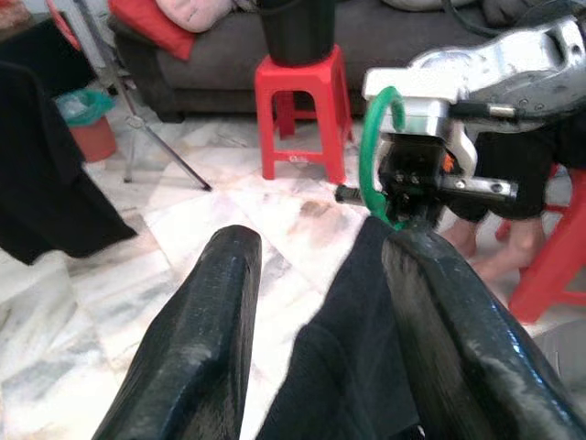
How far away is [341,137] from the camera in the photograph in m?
1.400

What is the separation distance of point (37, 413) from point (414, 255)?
121.4 centimetres

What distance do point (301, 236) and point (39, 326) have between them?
85.6 centimetres

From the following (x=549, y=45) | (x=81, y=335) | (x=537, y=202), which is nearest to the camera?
(x=549, y=45)

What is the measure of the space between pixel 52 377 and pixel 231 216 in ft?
2.343

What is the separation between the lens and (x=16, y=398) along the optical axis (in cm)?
97.7

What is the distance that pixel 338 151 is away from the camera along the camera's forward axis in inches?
53.91

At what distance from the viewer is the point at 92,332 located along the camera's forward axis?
3.555 feet

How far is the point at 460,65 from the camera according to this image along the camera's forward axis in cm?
29.1

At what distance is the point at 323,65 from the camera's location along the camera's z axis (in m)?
1.218

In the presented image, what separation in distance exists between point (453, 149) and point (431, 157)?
0.083 feet

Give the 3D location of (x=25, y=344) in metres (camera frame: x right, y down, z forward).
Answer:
(-0.799, 0.375, 1.083)

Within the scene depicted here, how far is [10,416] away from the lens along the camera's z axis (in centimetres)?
94.8

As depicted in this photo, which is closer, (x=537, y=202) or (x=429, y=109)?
(x=429, y=109)

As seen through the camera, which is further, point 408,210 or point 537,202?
point 537,202

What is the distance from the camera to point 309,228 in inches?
50.70

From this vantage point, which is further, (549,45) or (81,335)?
(81,335)

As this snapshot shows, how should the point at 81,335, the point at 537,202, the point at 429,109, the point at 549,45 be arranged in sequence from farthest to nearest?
the point at 81,335 → the point at 537,202 → the point at 549,45 → the point at 429,109

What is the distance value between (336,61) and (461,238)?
0.715 m

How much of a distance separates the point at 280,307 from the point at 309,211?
40.5 centimetres

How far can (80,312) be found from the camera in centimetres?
113.9

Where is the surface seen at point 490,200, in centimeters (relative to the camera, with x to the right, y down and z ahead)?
(12.7, -1.1, 24.0)

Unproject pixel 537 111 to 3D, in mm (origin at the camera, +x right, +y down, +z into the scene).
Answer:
(186, -81, 281)
